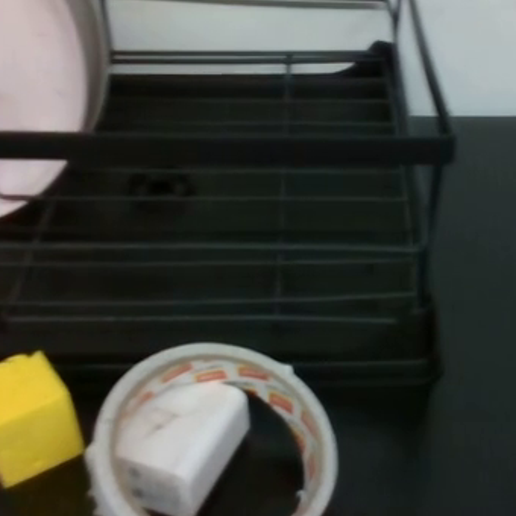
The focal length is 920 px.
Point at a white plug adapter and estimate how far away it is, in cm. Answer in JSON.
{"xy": [182, 446], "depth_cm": 37.5}
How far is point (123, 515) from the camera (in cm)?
34.5
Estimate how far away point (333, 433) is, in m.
0.423
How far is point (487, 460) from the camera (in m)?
0.416
